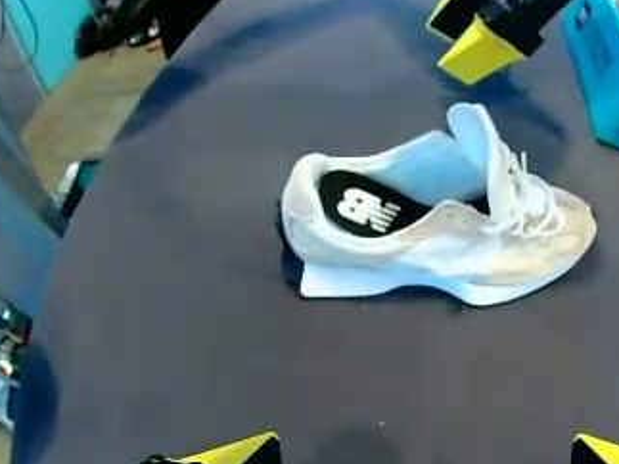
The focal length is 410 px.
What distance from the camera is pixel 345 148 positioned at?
1.462 feet

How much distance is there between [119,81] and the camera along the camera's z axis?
1929 mm

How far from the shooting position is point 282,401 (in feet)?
1.031

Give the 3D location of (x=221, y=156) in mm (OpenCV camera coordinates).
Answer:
(-106, -89, 461)

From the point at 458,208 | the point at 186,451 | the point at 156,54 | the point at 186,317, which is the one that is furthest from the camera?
the point at 156,54

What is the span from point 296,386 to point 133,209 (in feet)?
0.903

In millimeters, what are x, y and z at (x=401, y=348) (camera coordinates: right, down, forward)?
(76, 98, 325)

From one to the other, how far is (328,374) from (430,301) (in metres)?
0.111

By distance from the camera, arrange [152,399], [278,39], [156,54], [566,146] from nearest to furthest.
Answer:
[152,399] < [566,146] < [278,39] < [156,54]

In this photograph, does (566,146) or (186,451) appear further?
(566,146)

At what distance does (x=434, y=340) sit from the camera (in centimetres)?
32.4

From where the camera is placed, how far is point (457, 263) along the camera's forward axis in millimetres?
298

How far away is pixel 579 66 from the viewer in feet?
1.647

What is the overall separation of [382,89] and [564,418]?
434 mm

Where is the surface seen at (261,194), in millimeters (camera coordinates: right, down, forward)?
(-51, -40, 424)

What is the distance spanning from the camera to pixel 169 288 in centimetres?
38.2

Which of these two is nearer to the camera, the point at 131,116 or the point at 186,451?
the point at 186,451

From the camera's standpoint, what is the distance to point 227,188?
435 mm

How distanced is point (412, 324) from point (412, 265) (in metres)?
0.070

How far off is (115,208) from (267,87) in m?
0.242

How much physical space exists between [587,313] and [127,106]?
2.017 metres

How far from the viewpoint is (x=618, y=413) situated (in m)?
0.260

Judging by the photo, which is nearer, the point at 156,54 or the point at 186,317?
the point at 186,317
